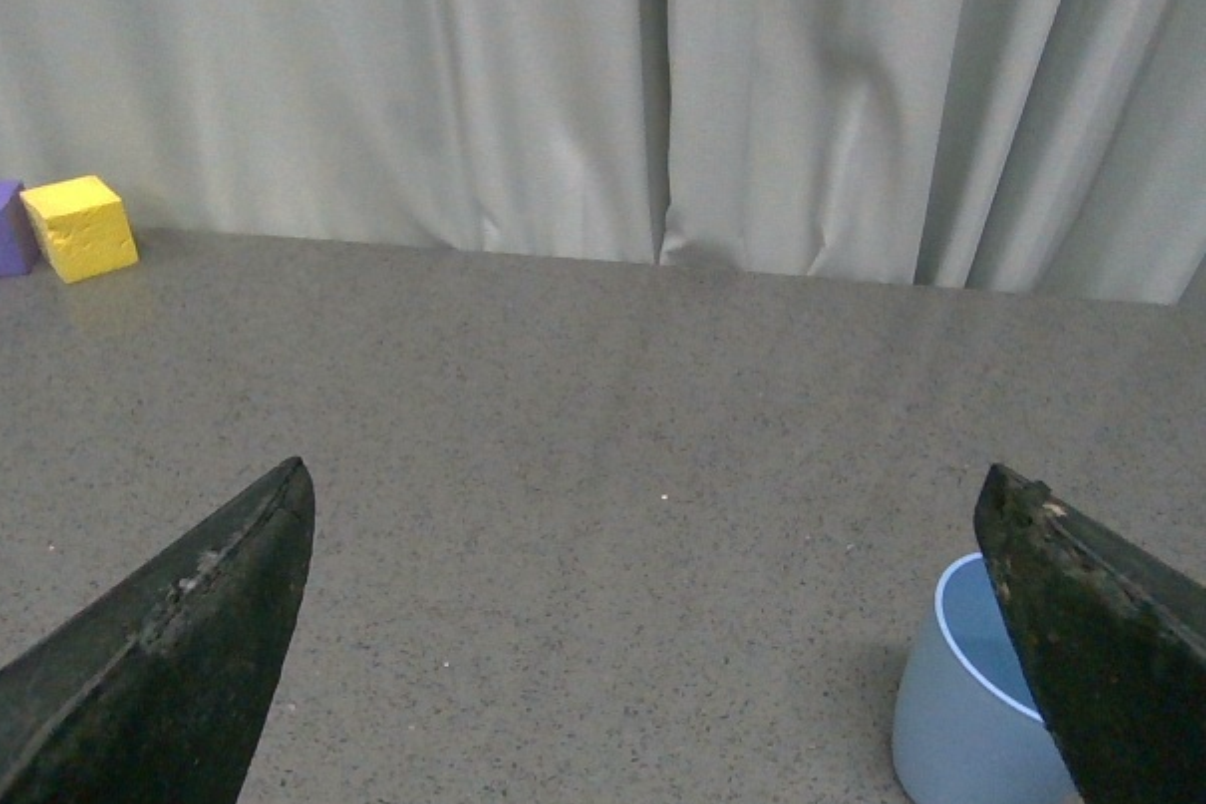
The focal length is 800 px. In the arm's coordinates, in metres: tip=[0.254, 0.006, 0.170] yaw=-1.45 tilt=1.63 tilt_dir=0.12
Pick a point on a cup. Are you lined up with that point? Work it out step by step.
Cup: at (967, 701)
Spot straight below the gripper: below the picture
Error right in the picture ≈ 0.136 m
Error up in the picture ≈ 0.109 m
Picture right, in the arm's axes = (cos(yaw), sin(yaw)) = (cos(-1.45), sin(-1.45)) = (0.121, -0.993)
Picture up, in the arm's axes = (-sin(yaw), cos(yaw)) = (0.993, 0.121)
Move = error right × picture right + error up × picture up = 0.136 × (0.121, -0.993) + 0.109 × (0.993, 0.121) = (0.125, -0.122) m
Target = tip + move = (0.254, 0.006) + (0.125, -0.122) = (0.379, -0.116) m
Distance to move = √(0.125² + (-0.122)²) = 0.175 m
Lined up (within 0.02 m)? 0.175 ≥ 0.02, so no
